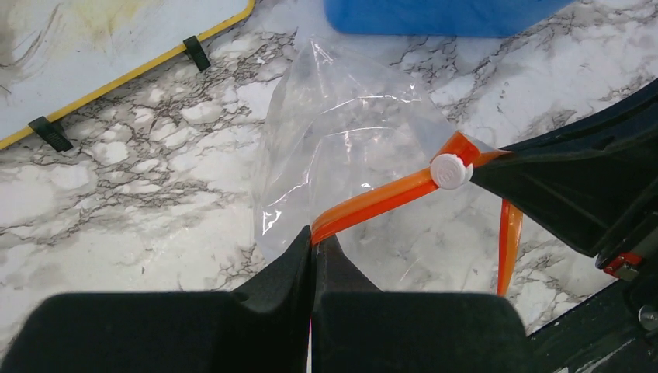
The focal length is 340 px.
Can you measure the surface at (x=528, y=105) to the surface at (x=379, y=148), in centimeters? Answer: 20.3
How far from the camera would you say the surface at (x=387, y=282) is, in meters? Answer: 0.355
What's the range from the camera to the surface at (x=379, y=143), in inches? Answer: 14.6
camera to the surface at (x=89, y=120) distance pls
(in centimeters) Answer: 32.3
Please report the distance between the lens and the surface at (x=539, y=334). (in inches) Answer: 14.8
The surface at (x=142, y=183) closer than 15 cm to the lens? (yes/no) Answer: No.
